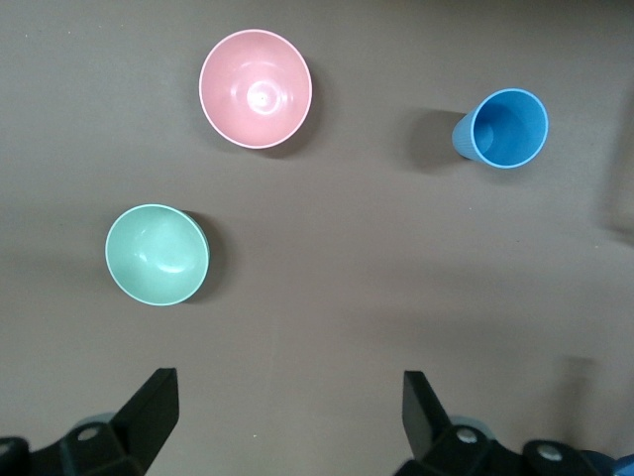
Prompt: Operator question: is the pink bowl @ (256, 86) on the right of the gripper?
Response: Nope.

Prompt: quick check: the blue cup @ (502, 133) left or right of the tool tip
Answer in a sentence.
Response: From the hand's current position, the blue cup @ (502, 133) is to the right.

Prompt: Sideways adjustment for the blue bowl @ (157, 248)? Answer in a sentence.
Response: The left/right displacement of the blue bowl @ (157, 248) relative to the tool tip is 21.6 cm to the left.

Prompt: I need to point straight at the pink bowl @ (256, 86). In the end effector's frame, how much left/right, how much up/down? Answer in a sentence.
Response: Move the gripper 6.8 cm to the left and 21.8 cm up.

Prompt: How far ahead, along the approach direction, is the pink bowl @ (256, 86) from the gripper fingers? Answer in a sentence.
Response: The fingertips would draw even with the pink bowl @ (256, 86) after a forward move of 35.9 cm.

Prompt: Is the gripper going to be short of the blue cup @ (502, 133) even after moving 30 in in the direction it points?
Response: Nope.

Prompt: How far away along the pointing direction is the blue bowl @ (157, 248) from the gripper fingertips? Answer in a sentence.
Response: The forward distance from the fingertips along the gripper's axis to the blue bowl @ (157, 248) is 38.3 cm.

